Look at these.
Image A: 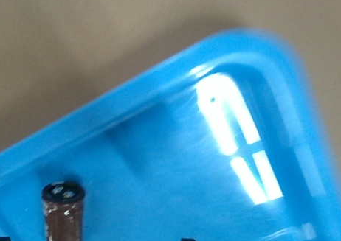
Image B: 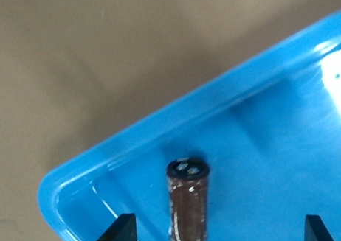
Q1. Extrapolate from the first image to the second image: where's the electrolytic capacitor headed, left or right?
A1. right

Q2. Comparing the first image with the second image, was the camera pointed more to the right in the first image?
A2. yes

